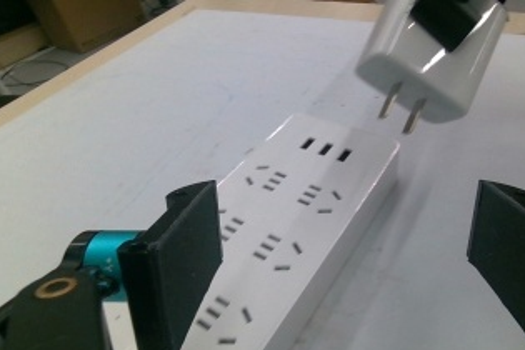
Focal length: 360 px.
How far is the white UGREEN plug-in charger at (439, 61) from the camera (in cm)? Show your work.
True size: about 4.9 cm
Endpoints: (372, 33), (480, 78)
Size in the image = sqrt((480 - 372)^2 + (78 - 33)^2) = 117 px
Distance = focal length * true size / size in the image = 360 * 4.9 / 117 = 15.1 cm
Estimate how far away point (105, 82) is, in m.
0.408
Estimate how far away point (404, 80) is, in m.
0.149
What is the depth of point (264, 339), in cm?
15.2
